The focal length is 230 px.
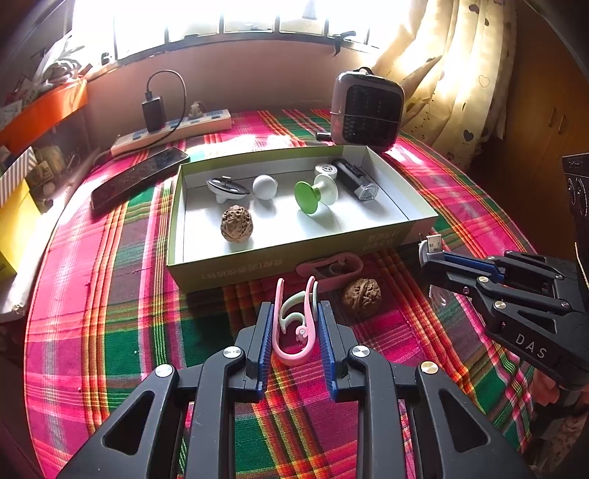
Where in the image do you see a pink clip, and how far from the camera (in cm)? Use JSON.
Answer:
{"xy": [311, 331], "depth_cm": 10.5}

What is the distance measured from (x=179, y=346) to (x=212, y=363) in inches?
3.50

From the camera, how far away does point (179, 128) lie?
34.1 cm

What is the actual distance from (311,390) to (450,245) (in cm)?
21.3

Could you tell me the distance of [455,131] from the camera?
2.102 feet

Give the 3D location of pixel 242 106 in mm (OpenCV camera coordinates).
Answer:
(-135, -371, 493)

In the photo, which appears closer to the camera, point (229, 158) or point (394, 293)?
point (394, 293)

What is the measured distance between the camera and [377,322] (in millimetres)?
157

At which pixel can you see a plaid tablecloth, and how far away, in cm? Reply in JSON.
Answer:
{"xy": [110, 332], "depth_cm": 13.0}

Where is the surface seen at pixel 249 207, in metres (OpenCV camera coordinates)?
(-0.046, -0.043, 0.227)

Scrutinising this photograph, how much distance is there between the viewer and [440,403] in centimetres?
4.5

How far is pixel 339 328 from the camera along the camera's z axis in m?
0.092

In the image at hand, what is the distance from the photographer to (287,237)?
20.5 centimetres

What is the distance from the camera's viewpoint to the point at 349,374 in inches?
2.71

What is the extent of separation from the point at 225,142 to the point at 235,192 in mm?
185

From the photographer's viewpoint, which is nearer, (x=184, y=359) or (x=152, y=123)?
(x=184, y=359)

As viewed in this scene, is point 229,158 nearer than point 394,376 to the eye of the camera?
No

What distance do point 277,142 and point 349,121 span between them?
0.120m

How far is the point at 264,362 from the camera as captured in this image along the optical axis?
7.6 centimetres

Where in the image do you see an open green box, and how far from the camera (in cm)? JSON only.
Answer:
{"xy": [258, 275], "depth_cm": 16.9}
